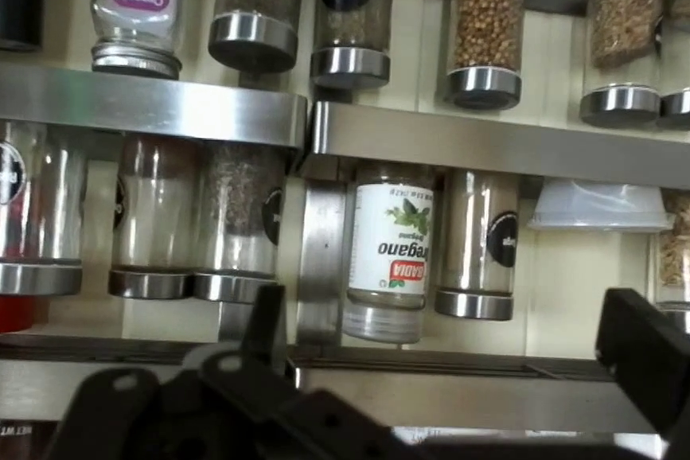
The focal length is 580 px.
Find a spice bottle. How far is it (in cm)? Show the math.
Position in the image: (351, 64)
Endpoints: (315, 19), (390, 23)
Size in pixels = sqrt((390 - 315)^2 + (23 - 19)^2) = 75 px
Real size: about 4.0 cm
Distance from the camera = focal length * real size / size in pixels = 580 * 4.0 / 75 = 30.9 cm
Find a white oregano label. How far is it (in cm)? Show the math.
Position in the image: (393, 218)
Endpoints: (387, 291), (396, 185)
Size in pixels = sqrt((396 - 387)^2 + (291 - 185)^2) = 106 px
Real size: about 5.7 cm
Distance from the camera = focal length * real size / size in pixels = 580 * 5.7 / 106 = 31.2 cm
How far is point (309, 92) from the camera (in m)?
0.353
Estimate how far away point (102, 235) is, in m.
0.332
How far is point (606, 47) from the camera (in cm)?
34.6
